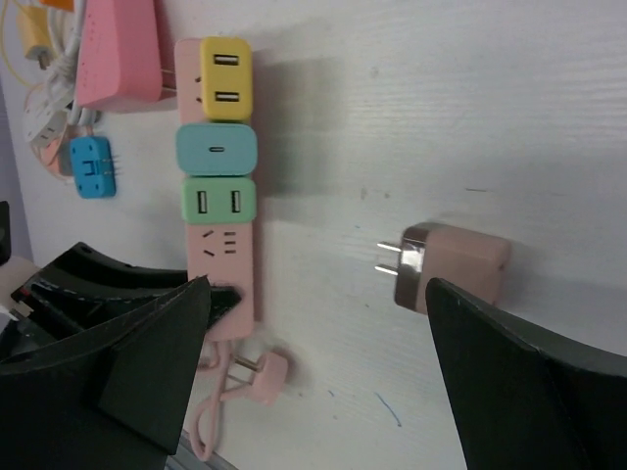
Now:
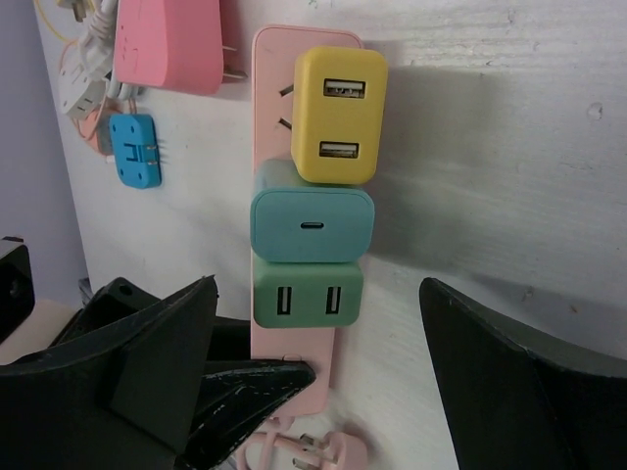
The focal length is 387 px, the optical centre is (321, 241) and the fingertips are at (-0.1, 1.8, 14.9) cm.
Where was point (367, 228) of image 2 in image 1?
[253, 149]
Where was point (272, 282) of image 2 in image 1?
[193, 187]
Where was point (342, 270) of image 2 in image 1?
[240, 179]
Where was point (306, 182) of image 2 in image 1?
[210, 120]
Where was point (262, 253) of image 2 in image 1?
[184, 168]
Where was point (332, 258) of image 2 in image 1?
[232, 170]
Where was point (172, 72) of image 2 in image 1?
[124, 84]
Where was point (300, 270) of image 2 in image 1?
[211, 180]
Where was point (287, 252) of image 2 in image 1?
[201, 168]
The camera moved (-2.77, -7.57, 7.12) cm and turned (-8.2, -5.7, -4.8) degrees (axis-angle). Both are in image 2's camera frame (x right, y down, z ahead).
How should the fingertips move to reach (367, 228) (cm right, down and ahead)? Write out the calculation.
Same point in image 1: (253, 149)
Lens distortion: small
Corrected for the turn = (253, 149) rotated by (8.2, 5.7, 4.8) degrees = (300, 85)
Disparity in y = 85 - 228 = -143 px
Pixels from centre = 85 - 241 = -156 px
Depth = (focal length · move down - pixels from centre · move ahead) / disparity = (387 · (-7.57) - (-156) · 7.12) / (-143) = (-2929.59 - (-1110.72)) / (-143) = -1818.87 / (-143) = 12.7 cm
Right of the camera = (x - centre x) · depth / focal length = (367 - 321) · 12.7 / 387 = 1.5 cm
Down from the camera = (y - centre y) · depth / focal length = (228 - 241) · 12.7 / 387 = -0.4 cm
From the fingertips = (right, down, depth) - fingertips = (1.5, -0.4, 12.7) - (-0.1, 1.8, 14.9) = (1.6, -2.2, -2.2) cm
Is that point where the fingertips would close? no
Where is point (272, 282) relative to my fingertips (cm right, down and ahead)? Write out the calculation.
Same point in image 1: (193, 187)
Lens distortion: small
Corrected for the turn = (193, 187) rotated by (8.2, 5.7, 4.8) degrees = (238, 122)
Disparity in y = 122 - 282 = -160 px
Pixels from centre = 122 - 241 = -119 px
Depth = (focal length · move down - pixels from centre · move ahead) / disparity = (387 · (-7.57) - (-119) · 7.12) / (-160) = (-2929.59 - (-847.28)) / (-160) = -2082.31 / (-160) = 13.0 cm
Right of the camera = (x - centre x) · depth / focal length = (272 - 321) · 13.0 / 387 = -1.6 cm
Down from the camera = (y - centre y) · depth / focal length = (282 - 241) · 13.0 / 387 = 1.4 cm
From the fingertips = (right, down, depth) - fingertips = (-1.6, 1.4, 13.0) - (-0.1, 1.8, 14.9) = (-1.5, -0.4, -1.9) cm
Is that point where the fingertips would close? maybe
